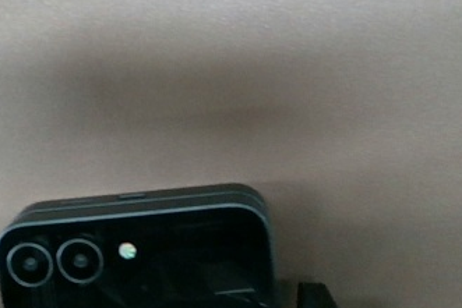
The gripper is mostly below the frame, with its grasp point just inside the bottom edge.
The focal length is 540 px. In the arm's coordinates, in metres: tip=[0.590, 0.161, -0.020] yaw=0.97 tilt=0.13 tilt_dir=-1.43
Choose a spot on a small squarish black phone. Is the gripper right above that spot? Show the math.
Small squarish black phone: pixel (138, 307)
Spot straight below the gripper: (139, 293)
Gap right in the image: about 0.005 m
Gap up in the image: about 0.011 m (measured parallel to the ground, though from here the point appears below the landing spot)
Image right, in the arm's axes = (cos(yaw), sin(yaw)) = (cos(0.97), sin(0.97)) = (0.565, 0.825)
Image up, in the arm's axes = (-sin(yaw), cos(yaw)) = (-0.825, 0.565)
Move = gap right * image right + gap up * image up = 0.005 * (0.565, 0.825) + 0.011 * (-0.825, 0.565) = (-0.006, 0.010) m
Goal = tip + move = (0.590, 0.161) + (-0.006, 0.010) = (0.584, 0.171) m
Distance to move = sqrt((-0.006)^2 + 0.010^2) = 0.012 m
Lined up (within 0.02 m)? 0.012 < 0.02, so yes
